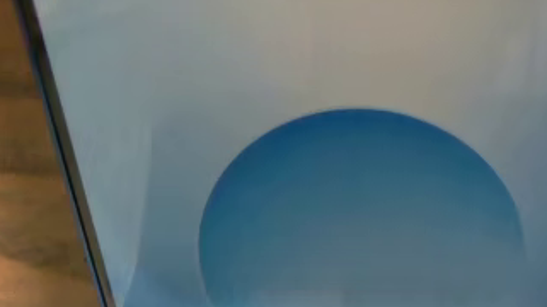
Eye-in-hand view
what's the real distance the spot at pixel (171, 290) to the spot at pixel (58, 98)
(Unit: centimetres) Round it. It's about 3 centimetres.
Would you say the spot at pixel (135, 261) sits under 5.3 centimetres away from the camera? No.
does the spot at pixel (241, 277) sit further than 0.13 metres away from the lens No.
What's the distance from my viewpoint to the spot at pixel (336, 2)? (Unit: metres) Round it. About 0.07 metres from the camera.
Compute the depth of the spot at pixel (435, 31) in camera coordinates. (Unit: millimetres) 65 millimetres or so.
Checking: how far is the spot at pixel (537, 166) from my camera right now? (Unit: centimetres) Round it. I'd estimate 7 centimetres.
